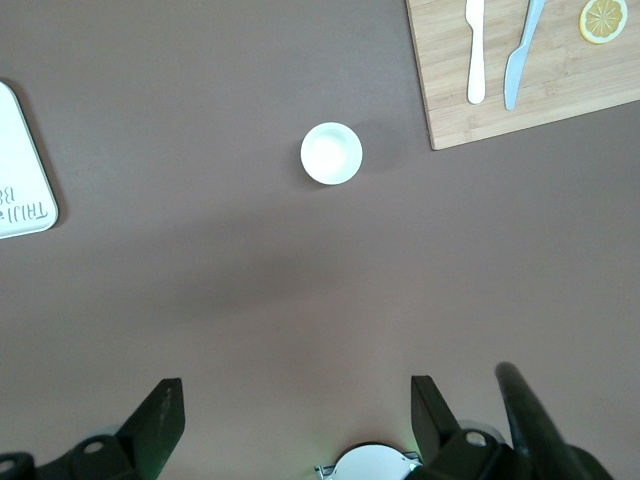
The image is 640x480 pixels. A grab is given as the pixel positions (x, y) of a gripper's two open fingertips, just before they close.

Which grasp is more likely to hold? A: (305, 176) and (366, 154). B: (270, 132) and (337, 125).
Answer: A

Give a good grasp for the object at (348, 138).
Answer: [[300, 164], [363, 153]]

